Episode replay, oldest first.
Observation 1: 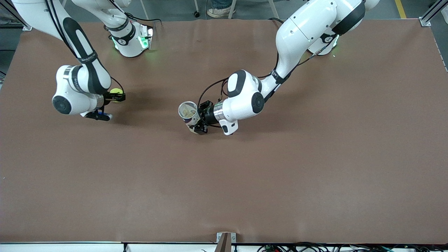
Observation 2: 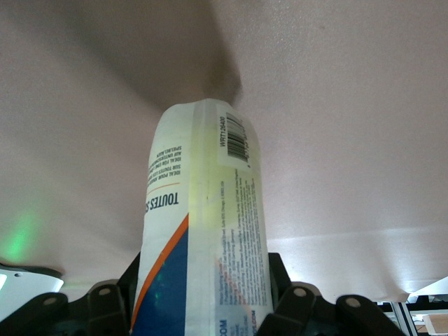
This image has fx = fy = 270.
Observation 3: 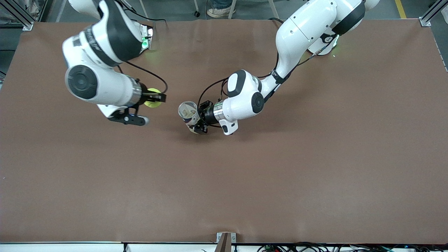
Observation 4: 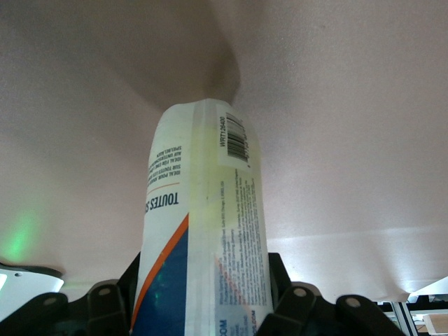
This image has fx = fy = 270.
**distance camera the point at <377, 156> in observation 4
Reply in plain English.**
I'd say 27.1 cm.

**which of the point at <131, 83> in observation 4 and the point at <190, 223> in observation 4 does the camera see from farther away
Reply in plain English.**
The point at <131, 83> in observation 4 sits farther back.

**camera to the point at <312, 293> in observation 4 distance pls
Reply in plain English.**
11.3 cm, roughly.

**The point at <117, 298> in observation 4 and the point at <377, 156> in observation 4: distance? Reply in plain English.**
~26.2 cm

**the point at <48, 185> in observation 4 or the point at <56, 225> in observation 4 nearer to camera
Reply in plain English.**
I'd say the point at <48, 185> in observation 4.

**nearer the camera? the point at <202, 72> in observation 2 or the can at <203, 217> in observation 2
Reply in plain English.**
The can at <203, 217> in observation 2 is closer.

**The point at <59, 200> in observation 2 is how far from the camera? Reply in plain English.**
That's 32.5 cm.

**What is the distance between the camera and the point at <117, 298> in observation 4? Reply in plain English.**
The point at <117, 298> in observation 4 sits about 10.8 cm away.

